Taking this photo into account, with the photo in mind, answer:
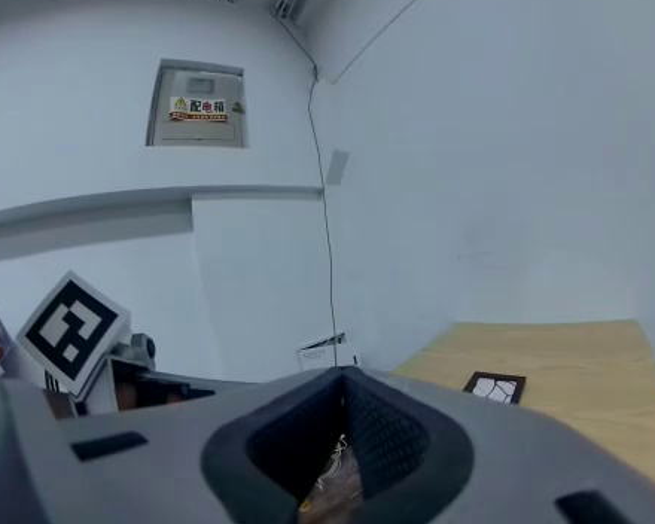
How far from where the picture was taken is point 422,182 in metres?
0.80

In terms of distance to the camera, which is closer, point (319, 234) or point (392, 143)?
point (392, 143)

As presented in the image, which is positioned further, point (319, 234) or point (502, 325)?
point (319, 234)

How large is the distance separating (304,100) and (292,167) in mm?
487

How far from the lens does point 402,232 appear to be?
914mm

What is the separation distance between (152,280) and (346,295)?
0.93 metres

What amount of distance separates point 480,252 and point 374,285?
0.54 metres

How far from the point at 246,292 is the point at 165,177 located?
585 millimetres

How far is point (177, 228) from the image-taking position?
908 millimetres

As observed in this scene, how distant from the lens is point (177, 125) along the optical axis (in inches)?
33.36

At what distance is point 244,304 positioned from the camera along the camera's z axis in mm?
937

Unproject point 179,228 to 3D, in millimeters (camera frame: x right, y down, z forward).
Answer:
(-664, -147, 910)

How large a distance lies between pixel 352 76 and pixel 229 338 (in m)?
1.43

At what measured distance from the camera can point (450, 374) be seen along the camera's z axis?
1.462 ft

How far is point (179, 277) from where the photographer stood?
2.927 feet

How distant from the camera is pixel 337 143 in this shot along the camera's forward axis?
1.09m

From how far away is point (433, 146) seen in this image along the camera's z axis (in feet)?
2.39

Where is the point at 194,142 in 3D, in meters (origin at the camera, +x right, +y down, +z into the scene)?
(-0.618, -0.545, 0.884)

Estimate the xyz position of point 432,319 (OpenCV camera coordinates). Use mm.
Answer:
(425, 236, 845)

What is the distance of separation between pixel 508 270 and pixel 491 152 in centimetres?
38.0

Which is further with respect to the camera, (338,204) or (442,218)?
(338,204)

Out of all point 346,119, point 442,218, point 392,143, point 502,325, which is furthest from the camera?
point 346,119

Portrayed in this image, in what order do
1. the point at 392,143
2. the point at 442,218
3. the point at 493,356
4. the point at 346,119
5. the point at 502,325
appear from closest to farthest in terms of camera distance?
the point at 493,356, the point at 502,325, the point at 442,218, the point at 392,143, the point at 346,119
